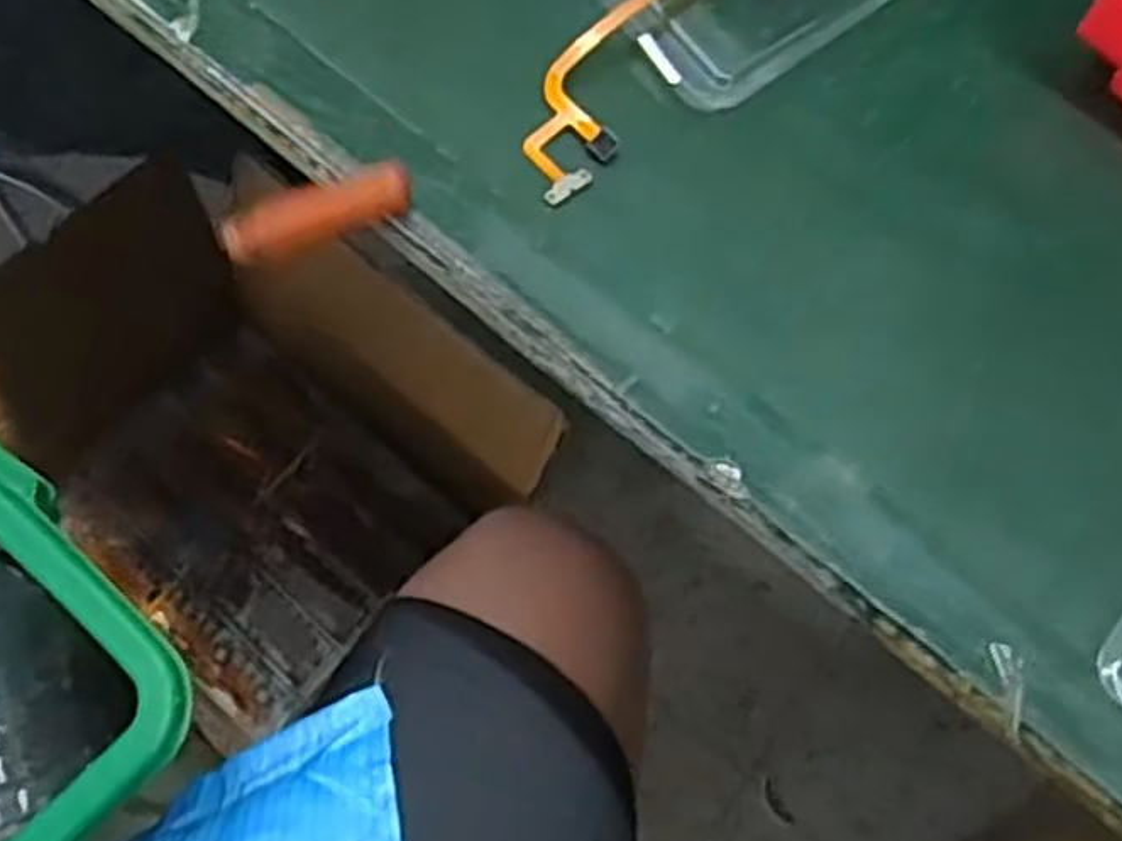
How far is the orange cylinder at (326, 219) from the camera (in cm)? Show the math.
Endpoints: (222, 245), (408, 178)
Physical size ≈ 5.0 cm
Size in pixels = √((408 - 222)² + (245 - 178)²) = 198 px
Focal length ≈ 1130 px
Distance = focal length · physical size / size in pixels = 1130 · 5.0 / 198 = 28.5 cm
